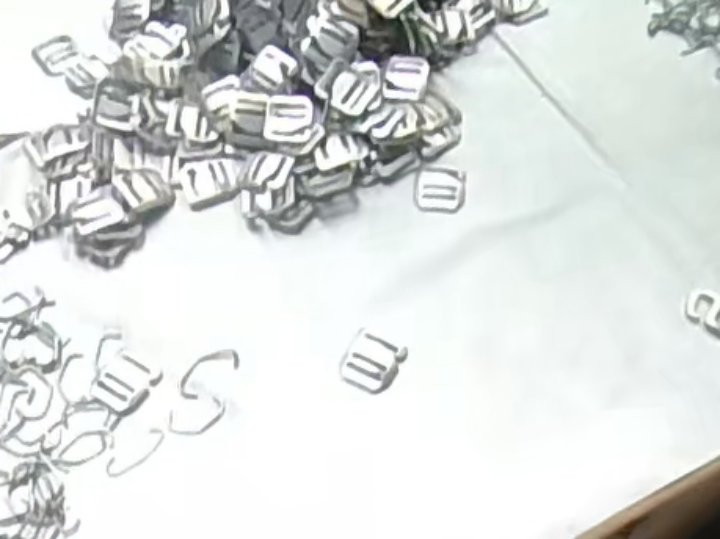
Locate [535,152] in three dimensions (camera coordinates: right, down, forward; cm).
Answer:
(11.4, -7.6, 58.8)

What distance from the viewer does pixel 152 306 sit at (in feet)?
1.771

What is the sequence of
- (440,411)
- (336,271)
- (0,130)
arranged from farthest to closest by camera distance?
(0,130)
(336,271)
(440,411)

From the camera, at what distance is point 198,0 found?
2.127 feet

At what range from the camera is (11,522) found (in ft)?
1.533

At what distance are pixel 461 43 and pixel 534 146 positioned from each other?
0.340ft

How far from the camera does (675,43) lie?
2.113 ft

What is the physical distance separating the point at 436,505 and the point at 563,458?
0.072 metres

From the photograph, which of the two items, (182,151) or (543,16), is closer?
(182,151)

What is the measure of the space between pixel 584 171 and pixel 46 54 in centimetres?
39.5

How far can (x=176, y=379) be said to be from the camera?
510 millimetres

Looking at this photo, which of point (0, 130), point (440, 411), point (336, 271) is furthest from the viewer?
point (0, 130)

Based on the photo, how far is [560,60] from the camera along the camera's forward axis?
63.9 centimetres

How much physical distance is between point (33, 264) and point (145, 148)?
109 mm

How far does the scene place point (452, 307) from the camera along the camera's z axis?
525 millimetres

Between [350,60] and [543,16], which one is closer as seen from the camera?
[350,60]

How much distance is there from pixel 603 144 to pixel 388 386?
22.2cm

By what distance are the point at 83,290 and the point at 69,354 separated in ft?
0.146

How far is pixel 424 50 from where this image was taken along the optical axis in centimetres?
62.1

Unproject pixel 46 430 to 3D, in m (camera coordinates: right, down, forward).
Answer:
(-0.171, 0.088, 0.496)

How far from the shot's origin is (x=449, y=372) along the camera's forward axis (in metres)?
0.504

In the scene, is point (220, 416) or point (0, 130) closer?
point (220, 416)

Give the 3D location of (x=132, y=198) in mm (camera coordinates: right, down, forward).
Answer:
(-142, -45, 567)
